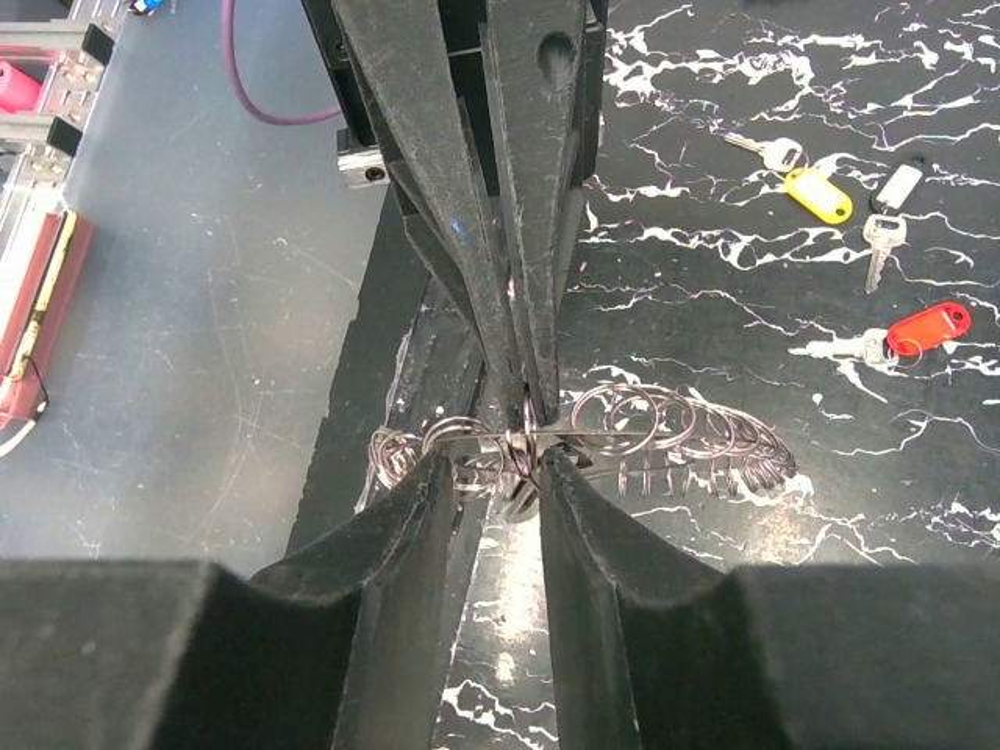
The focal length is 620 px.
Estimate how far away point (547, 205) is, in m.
0.132
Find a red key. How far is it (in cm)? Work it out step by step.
Pixel: (946, 321)
Opposite edges: (891, 346), (968, 311)
Apparent span = sqrt((968 - 891)**2 + (346 - 311)**2) = 85 px
Physical span ~ 5.0 cm
Depth = focal length * physical span / apparent span = 620 * 5.0 / 85 = 36.5 cm
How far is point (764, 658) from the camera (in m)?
0.031
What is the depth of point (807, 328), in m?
0.400
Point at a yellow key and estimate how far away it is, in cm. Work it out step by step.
Pixel: (810, 188)
Opposite edges: (791, 172), (847, 217)
Apparent span = sqrt((847 - 791)**2 + (217 - 172)**2) = 72 px
Physical span ~ 4.8 cm
Depth = focal length * physical span / apparent span = 620 * 4.8 / 72 = 41.3 cm
